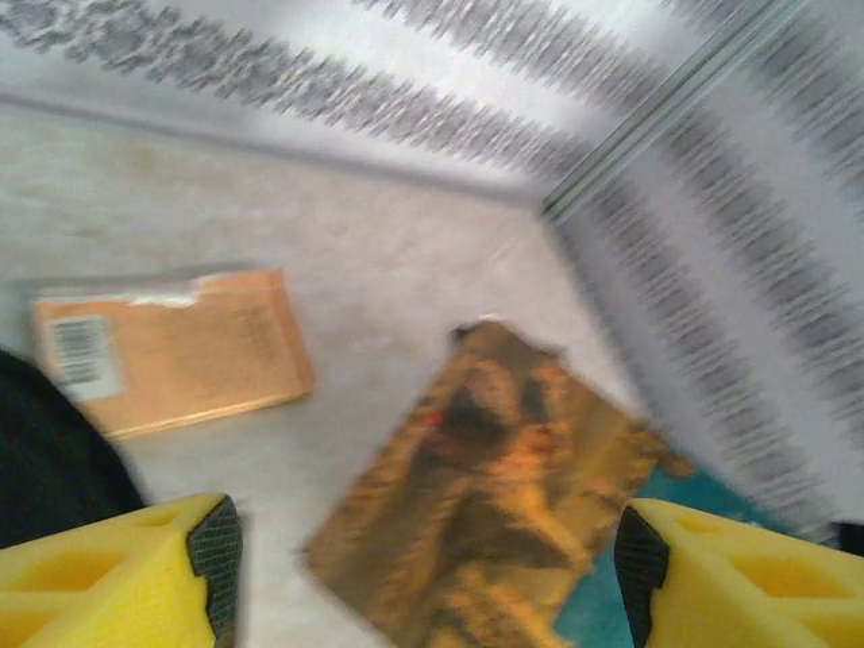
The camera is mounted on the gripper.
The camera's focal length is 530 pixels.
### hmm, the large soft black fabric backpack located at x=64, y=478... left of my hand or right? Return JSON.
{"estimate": "left"}

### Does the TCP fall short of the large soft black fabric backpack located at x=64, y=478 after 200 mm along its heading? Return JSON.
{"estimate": false}

